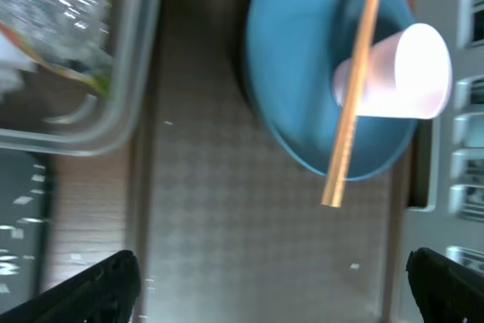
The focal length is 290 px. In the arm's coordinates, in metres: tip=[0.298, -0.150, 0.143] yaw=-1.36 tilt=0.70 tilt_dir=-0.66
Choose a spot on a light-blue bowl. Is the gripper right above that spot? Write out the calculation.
Light-blue bowl: pixel (300, 30)
Where the gripper would land: (164, 201)
Gap right in the picture ≈ 0.122 m
Gap up in the picture ≈ 0.153 m
Picture right, in the arm's axes = (cos(yaw), sin(yaw)) = (cos(-1.36), sin(-1.36)) = (0.209, -0.978)
Picture up, in the arm's axes = (-sin(yaw), cos(yaw)) = (0.978, 0.209)
Move = gap right * picture right + gap up * picture up = 0.122 * (0.209, -0.978) + 0.153 * (0.978, 0.209) = (0.175, -0.087) m
Goal = tip + move = (0.298, -0.150) + (0.175, -0.087) = (0.473, -0.237) m
Distance to move = sqrt(0.175^2 + (-0.087)^2) = 0.195 m
Lined up (within 0.02 m)? 0.195 >= 0.02, so no
